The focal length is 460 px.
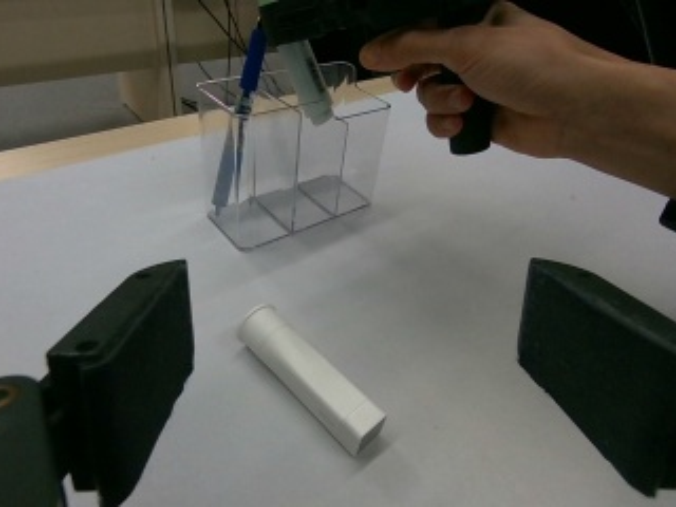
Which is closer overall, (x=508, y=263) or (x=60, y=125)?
(x=508, y=263)

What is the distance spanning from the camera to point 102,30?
1425 millimetres

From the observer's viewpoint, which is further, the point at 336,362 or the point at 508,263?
the point at 508,263

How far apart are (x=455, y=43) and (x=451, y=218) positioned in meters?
0.182

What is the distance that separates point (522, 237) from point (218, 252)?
24.0 cm

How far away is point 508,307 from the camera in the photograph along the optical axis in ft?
1.012

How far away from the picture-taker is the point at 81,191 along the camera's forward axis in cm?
36.0

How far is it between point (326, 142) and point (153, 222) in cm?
14.3

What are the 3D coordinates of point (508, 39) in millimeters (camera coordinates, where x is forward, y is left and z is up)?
(219, -80, 102)

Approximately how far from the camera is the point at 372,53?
24.4cm

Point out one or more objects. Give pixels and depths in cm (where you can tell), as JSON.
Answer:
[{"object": "clear plastic organizer", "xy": [296, 167]}, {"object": "blue pen", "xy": [237, 117], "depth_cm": 26.0}, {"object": "white cap-like tube", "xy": [313, 379], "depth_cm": 22.2}]

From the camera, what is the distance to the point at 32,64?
136.1 cm

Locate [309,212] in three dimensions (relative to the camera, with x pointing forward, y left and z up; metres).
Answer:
(0.342, 0.022, 0.031)

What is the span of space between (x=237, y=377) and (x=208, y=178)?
0.495ft

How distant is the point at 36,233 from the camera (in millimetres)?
313

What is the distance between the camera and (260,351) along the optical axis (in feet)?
0.782

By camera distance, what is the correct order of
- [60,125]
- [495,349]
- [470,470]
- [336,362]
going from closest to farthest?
[470,470] → [336,362] → [495,349] → [60,125]

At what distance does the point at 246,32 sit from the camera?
5.549 feet
